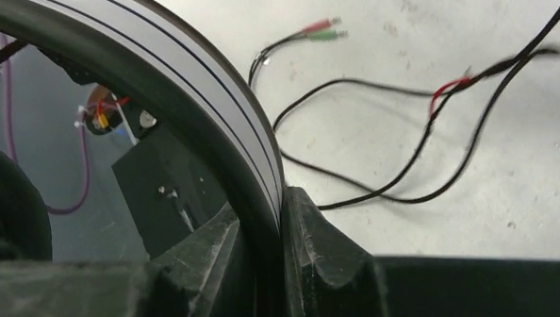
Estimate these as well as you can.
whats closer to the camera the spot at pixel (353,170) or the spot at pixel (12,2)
The spot at pixel (12,2)

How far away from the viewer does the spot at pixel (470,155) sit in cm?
38.8 cm

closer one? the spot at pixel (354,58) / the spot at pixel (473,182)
The spot at pixel (473,182)

